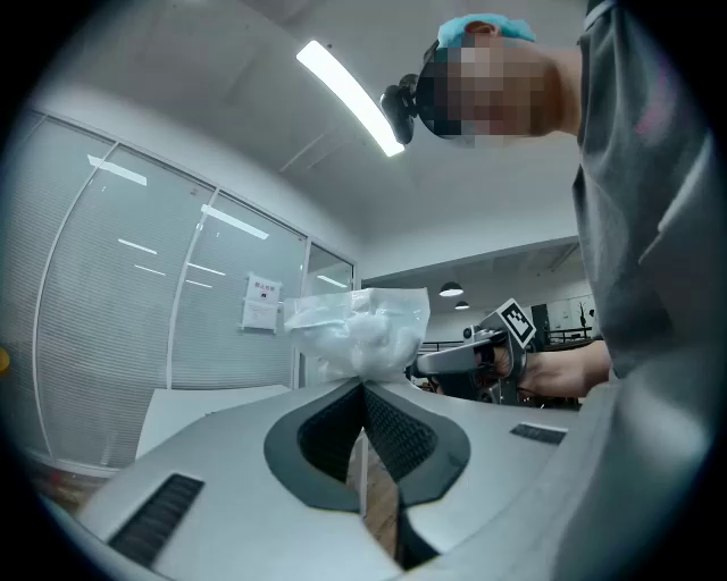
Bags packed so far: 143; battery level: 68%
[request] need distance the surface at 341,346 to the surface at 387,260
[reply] 2.53 metres
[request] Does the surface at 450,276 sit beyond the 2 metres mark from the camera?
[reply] yes
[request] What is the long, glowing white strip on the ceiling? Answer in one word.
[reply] Light
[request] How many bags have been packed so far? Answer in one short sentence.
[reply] So far, 143 bags have been packed.
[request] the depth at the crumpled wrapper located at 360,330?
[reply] 0.11 metres
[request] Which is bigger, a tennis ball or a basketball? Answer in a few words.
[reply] A basketball is bigger
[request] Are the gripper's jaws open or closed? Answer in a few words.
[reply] Closed at the tips
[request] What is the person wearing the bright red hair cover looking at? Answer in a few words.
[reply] The hair cover is blue, not red
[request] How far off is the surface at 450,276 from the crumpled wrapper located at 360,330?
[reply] 4.33 metres
